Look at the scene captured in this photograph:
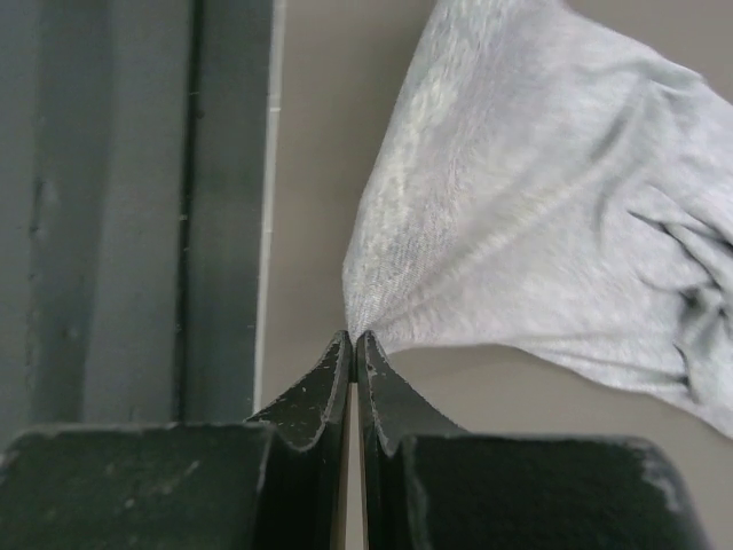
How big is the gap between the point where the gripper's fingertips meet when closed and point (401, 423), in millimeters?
74

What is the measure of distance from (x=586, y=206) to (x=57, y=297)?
0.992ft

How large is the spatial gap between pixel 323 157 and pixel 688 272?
26.2cm

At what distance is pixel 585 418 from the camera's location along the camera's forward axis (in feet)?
1.013

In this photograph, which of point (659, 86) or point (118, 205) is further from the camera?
point (659, 86)

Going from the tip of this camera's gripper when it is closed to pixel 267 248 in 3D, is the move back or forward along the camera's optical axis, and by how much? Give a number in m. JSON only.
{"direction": "forward", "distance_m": 0.082}

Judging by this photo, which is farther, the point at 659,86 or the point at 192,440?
the point at 659,86

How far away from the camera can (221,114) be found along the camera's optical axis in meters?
0.219

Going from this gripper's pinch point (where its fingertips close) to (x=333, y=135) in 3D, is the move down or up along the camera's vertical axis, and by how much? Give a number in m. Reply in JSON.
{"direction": "up", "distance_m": 0.096}

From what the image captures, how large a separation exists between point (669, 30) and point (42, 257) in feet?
1.329

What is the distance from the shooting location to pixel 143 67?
0.675ft

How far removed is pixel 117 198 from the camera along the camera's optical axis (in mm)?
206

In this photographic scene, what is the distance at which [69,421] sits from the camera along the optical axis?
206 mm

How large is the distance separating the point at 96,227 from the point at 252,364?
0.322ft

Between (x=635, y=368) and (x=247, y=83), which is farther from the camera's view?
(x=635, y=368)

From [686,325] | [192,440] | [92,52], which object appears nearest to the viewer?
[192,440]

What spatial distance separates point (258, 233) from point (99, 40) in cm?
11.0

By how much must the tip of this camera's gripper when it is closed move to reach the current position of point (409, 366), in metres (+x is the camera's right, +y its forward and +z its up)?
(0.029, 0.118, -0.032)

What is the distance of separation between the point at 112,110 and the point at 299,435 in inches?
7.85

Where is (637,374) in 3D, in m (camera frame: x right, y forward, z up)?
(0.188, 0.309, -0.066)

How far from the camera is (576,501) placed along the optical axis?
31 millimetres

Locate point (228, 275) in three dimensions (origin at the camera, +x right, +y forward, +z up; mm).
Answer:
(-69, 226, 2)

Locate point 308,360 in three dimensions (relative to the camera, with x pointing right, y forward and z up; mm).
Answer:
(-31, 242, -44)

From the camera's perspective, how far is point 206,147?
21.8 centimetres

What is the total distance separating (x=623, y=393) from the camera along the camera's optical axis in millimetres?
317

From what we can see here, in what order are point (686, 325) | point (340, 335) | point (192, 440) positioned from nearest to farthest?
point (192, 440)
point (340, 335)
point (686, 325)

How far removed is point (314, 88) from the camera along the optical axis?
0.233 meters
